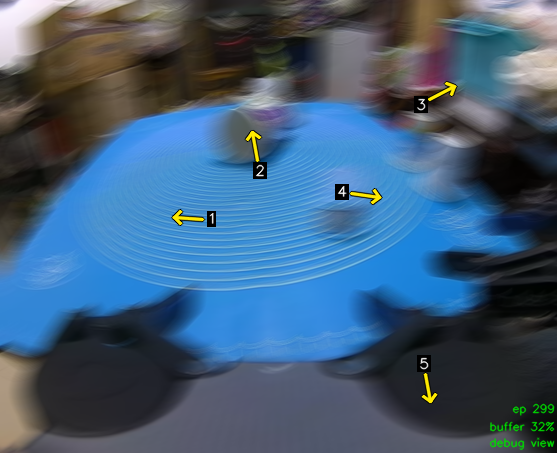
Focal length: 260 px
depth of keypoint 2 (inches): 13.1
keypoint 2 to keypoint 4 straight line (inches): 7.3
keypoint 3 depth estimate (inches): 25.9
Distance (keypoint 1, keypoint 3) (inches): 37.5
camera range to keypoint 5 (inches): 1.6
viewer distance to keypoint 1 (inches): 10.5
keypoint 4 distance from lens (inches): 11.5
